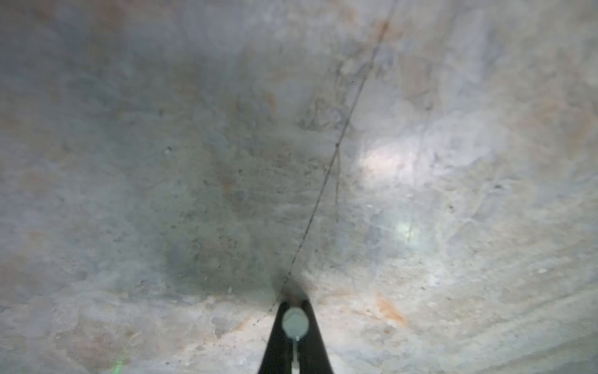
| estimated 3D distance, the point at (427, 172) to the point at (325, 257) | 1.7 inches. |
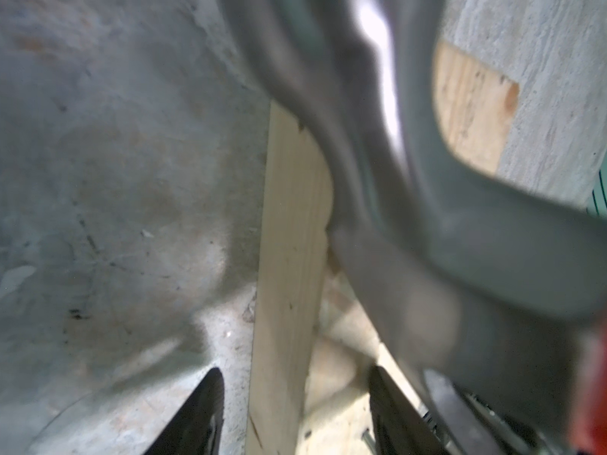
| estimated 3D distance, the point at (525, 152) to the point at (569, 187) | 6.0 inches. |
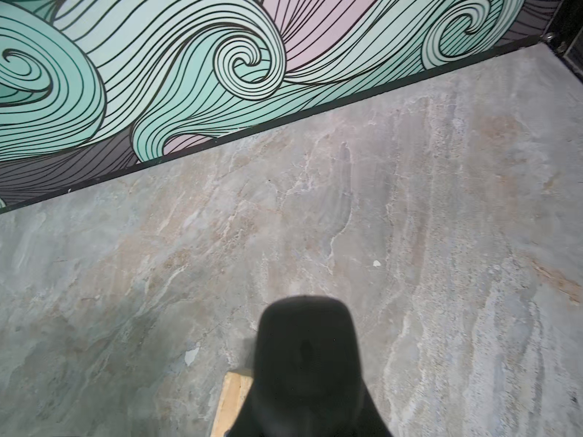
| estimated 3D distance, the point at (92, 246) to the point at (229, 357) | 12.4 inches. |
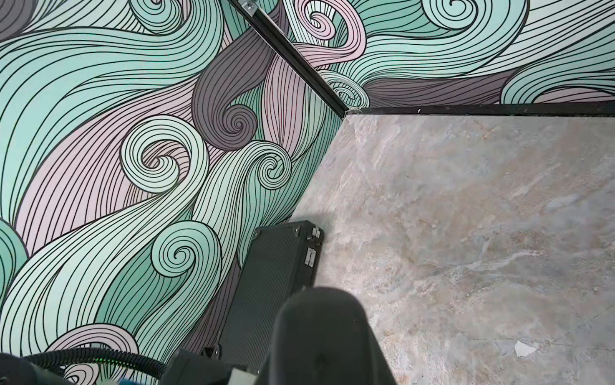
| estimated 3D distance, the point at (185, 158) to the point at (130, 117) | 5.2 inches. |
